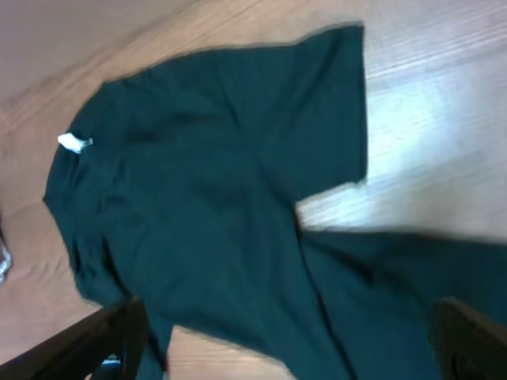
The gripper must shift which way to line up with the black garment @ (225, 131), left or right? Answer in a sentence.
In the photo, the black garment @ (225, 131) is found to the left of the gripper.
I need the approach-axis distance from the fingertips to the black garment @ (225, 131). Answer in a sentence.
The remaining forward travel before the fingers are even with the black garment @ (225, 131) is 31.3 centimetres.
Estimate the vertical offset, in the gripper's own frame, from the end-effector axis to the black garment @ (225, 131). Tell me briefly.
The gripper should go 3.2 centimetres down.
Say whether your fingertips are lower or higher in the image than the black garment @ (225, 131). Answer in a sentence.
The fingertips are lower in the image.
